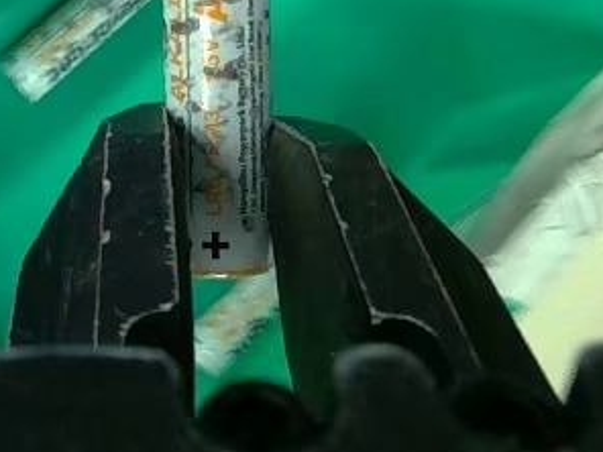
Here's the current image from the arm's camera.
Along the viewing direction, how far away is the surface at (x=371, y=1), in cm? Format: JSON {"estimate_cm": 19.7}
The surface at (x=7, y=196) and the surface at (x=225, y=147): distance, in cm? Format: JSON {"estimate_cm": 9.7}
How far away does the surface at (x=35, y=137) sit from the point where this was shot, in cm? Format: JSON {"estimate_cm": 18.0}
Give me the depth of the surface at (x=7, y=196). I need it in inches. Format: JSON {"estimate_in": 7.1}
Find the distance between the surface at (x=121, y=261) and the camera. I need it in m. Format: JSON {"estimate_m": 0.067}
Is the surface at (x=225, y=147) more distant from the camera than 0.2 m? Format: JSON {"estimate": false}
